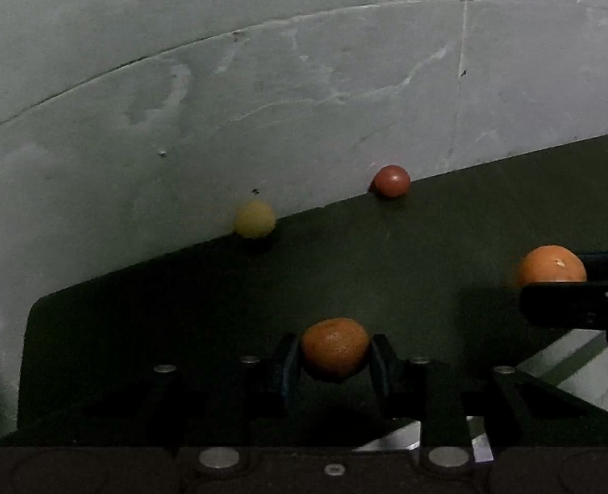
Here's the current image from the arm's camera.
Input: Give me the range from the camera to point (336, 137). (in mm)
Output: 252
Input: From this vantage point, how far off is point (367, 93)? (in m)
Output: 0.23
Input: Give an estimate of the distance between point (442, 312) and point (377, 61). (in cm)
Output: 16
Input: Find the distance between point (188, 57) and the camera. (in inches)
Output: 7
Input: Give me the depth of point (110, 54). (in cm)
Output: 17
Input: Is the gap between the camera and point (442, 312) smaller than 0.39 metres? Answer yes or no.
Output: yes
